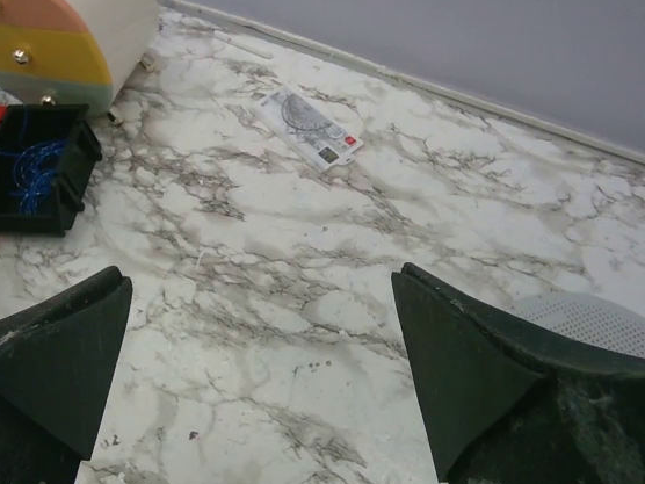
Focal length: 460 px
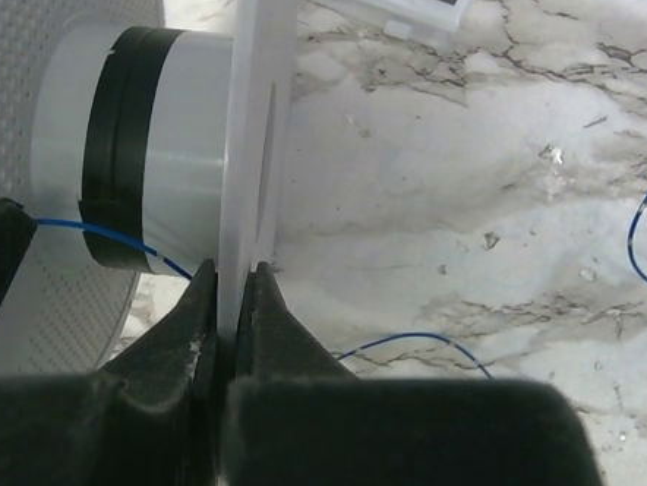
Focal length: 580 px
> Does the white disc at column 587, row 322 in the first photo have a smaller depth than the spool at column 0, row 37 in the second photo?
No.
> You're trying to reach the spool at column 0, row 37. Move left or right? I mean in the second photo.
Left.
